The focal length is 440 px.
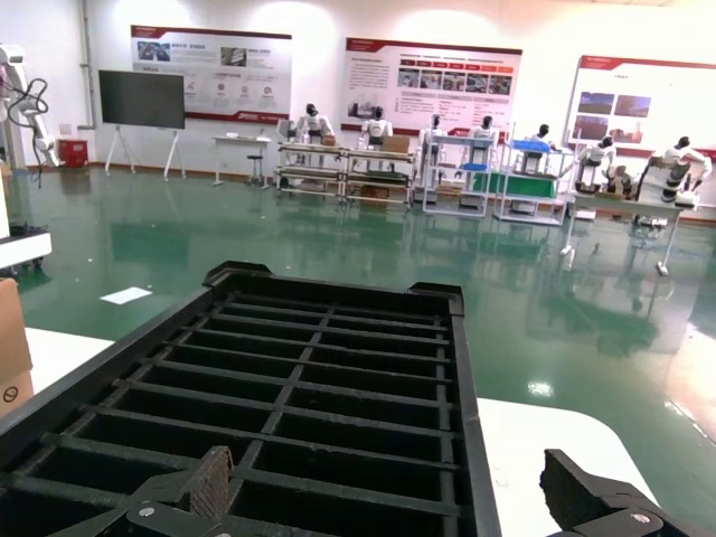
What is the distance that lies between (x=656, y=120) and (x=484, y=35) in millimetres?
2623

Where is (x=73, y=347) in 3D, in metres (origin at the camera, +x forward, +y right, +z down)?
(0.671, -0.444, 0.118)

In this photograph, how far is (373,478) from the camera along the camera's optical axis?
12.33 inches

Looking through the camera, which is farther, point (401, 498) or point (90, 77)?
point (90, 77)

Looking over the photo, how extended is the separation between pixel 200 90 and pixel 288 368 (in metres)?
7.046

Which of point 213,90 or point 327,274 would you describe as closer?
point 327,274

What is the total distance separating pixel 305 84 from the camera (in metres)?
6.333

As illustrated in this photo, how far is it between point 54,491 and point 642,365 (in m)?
2.892

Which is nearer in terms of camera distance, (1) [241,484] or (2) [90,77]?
(1) [241,484]

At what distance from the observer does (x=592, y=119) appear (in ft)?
19.754

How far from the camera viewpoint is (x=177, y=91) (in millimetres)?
6171

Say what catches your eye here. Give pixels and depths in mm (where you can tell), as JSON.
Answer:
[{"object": "glossy green floor", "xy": [337, 252]}, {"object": "dark wall screen", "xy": [141, 100], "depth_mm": 6172}]

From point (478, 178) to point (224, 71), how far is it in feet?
13.124

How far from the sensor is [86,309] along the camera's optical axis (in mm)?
2457

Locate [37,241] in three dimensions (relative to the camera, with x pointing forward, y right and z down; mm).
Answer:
(2809, -2095, -196)

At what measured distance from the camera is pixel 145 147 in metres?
6.647

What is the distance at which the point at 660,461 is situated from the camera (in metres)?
1.726

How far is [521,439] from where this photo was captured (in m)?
0.525
